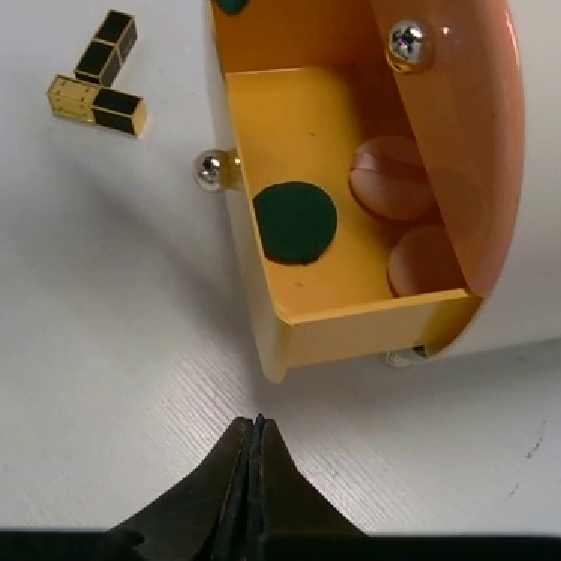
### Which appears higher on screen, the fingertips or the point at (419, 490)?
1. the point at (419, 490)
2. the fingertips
2.

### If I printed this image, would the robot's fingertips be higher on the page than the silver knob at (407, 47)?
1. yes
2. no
2.

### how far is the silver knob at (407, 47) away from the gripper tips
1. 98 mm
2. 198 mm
2.

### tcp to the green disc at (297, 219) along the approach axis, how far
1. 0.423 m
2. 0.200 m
2.

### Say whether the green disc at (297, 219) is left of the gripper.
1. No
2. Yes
1.

